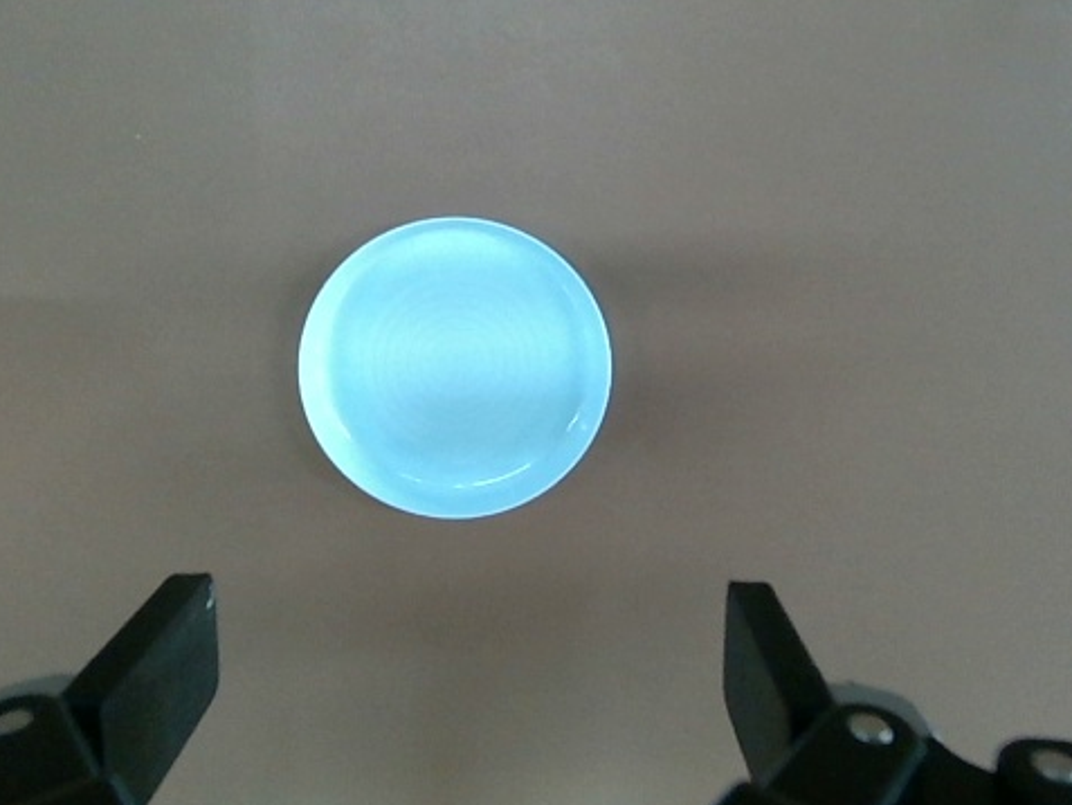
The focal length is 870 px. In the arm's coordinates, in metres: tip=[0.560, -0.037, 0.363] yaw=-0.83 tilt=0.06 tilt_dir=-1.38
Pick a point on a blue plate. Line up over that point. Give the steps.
Blue plate: pixel (452, 342)
Spot straight below the gripper: (479, 294)
Error right in the picture ≈ -0.017 m
Error up in the picture ≈ -0.029 m
Picture right, in the arm's axes = (cos(yaw), sin(yaw)) = (cos(-0.83), sin(-0.83)) = (0.675, -0.738)
Picture up, in the arm's axes = (-sin(yaw), cos(yaw)) = (0.738, 0.675)
Move = error right * picture right + error up * picture up = -0.017 * (0.675, -0.738) + (-0.029) * (0.738, 0.675) = (-0.033, -0.007) m
New position = tip + move = (0.560, -0.037) + (-0.033, -0.007) = (0.527, -0.044) m
Length of the move = sqrt((-0.033)^2 + (-0.007)^2) = 0.034 m
Already lined up (within 0.02 m)? 0.034 >= 0.02, so no
